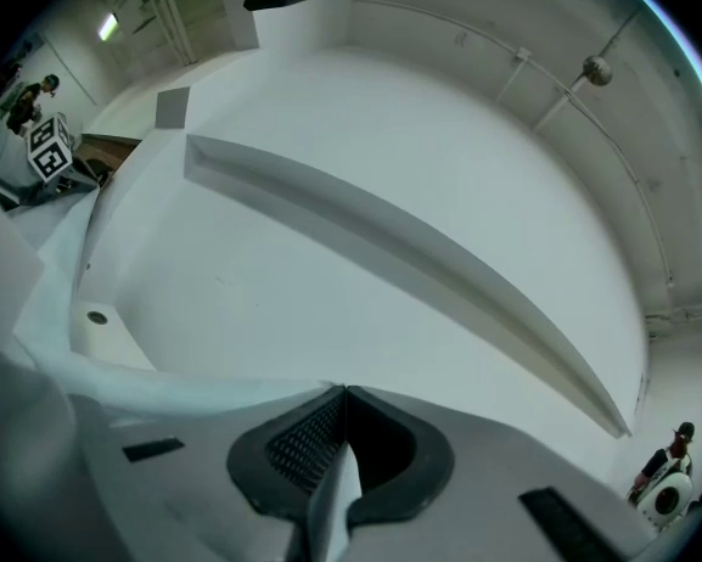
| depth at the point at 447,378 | 20.8 inches |
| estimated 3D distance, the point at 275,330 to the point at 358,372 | 11.4 inches |
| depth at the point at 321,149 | 20.6 inches |
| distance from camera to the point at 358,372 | 20.5 inches |
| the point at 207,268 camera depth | 22.4 inches |
